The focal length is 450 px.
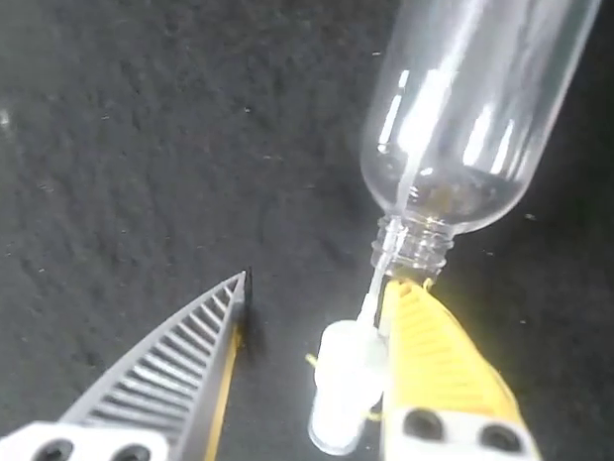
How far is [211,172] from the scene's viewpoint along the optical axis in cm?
20.8

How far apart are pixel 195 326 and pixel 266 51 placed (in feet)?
0.41

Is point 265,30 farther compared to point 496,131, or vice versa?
point 265,30

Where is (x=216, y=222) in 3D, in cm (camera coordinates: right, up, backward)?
(-4.2, 0.4, -20.8)

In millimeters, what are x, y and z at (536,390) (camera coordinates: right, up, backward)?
(74, -51, -147)

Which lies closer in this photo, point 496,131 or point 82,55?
point 496,131

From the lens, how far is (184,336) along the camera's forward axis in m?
0.10

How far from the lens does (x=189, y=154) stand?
0.705 feet

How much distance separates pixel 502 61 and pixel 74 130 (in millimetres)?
236

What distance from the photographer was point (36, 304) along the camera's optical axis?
11.24 inches

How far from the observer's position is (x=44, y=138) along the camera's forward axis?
0.27 meters

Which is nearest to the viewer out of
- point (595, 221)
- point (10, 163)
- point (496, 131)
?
point (496, 131)

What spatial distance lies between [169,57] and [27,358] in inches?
8.48

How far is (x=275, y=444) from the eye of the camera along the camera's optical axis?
0.20m

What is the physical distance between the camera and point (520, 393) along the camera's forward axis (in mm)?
149

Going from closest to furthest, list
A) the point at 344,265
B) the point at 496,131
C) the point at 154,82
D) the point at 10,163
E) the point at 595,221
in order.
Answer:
the point at 496,131 → the point at 595,221 → the point at 344,265 → the point at 154,82 → the point at 10,163

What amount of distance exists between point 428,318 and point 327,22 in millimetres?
120

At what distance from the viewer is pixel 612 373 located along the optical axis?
13.6 cm

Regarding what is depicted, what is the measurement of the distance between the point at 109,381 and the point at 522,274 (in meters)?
0.12

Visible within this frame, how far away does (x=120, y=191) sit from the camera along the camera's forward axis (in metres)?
0.24

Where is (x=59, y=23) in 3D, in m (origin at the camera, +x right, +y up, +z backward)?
(-0.145, 0.121, -0.260)

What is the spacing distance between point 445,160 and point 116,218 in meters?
0.19

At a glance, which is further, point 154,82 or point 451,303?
point 154,82
